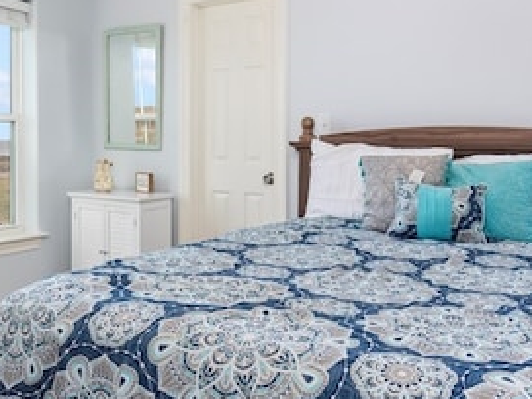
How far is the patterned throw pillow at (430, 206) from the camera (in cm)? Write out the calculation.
Edge pixels: (387, 230), (486, 238)
True size: about 38.8 cm
Size in the image = sqrt((486 - 387)^2 + (238 - 230)^2) = 99 px
Focal length: about 640 px
Depth = focal length * true size / size in the image = 640 * 38.8 / 99 = 250.8 cm
